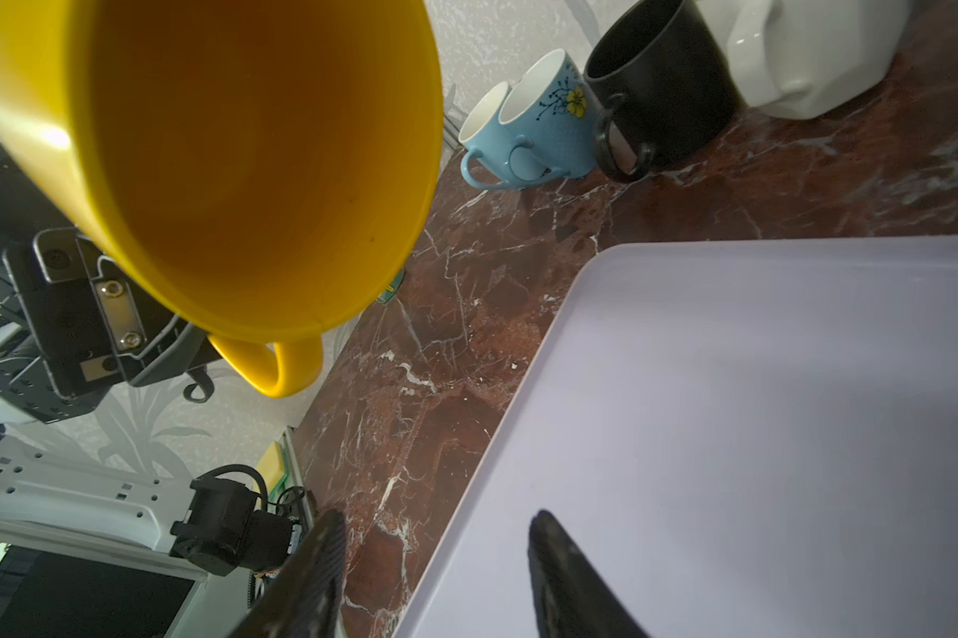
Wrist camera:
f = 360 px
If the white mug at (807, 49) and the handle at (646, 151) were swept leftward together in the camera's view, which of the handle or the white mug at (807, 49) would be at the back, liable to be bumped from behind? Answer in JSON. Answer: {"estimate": "the white mug"}
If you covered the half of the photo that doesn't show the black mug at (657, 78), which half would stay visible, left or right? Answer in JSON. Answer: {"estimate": "right"}
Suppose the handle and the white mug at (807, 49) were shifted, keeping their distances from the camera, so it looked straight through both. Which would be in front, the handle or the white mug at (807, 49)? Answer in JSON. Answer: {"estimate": "the white mug"}
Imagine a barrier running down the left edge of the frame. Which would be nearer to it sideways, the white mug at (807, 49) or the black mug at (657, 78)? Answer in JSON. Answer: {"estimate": "the black mug"}
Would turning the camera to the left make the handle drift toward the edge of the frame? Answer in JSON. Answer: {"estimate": "yes"}
